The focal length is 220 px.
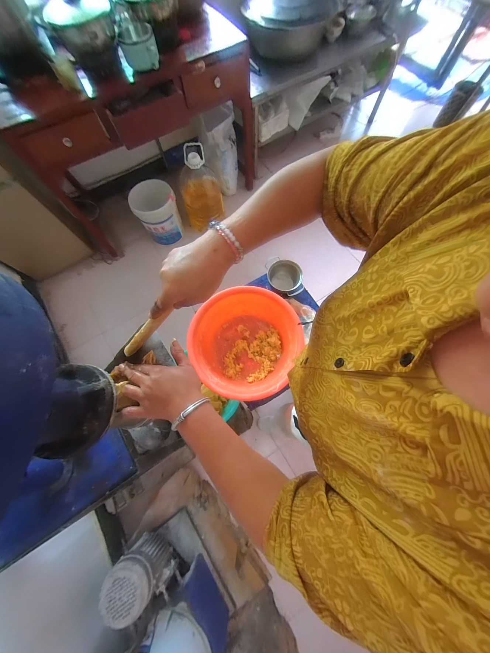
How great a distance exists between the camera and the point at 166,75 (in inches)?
42.35

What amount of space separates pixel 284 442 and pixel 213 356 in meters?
0.700

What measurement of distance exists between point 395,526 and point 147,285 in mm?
1901

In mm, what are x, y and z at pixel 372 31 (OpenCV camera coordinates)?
(925, -2135, 1577)

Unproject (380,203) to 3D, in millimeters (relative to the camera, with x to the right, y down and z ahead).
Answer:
(151, -137, 241)

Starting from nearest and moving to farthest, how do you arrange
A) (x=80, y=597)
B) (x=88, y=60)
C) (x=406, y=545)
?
1. (x=406, y=545)
2. (x=80, y=597)
3. (x=88, y=60)

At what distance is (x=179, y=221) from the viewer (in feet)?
5.247

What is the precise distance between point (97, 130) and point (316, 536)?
1.620 meters

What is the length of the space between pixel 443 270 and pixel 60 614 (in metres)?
1.391

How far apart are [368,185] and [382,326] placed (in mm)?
166

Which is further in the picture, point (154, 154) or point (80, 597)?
point (154, 154)

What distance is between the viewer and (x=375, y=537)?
18.1 centimetres

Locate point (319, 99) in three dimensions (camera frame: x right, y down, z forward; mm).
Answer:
(593, -1808, 1738)

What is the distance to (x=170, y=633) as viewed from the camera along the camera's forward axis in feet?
2.259

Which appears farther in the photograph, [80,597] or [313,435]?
[80,597]

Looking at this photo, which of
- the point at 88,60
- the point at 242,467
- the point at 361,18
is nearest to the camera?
the point at 242,467

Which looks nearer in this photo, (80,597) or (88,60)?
(80,597)

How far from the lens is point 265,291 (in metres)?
0.869

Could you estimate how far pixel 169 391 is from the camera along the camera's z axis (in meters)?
0.345

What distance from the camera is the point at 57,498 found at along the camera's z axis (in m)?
0.604

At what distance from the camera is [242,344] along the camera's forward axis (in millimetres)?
955

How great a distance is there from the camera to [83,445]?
1.061ft

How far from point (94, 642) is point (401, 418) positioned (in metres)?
1.322
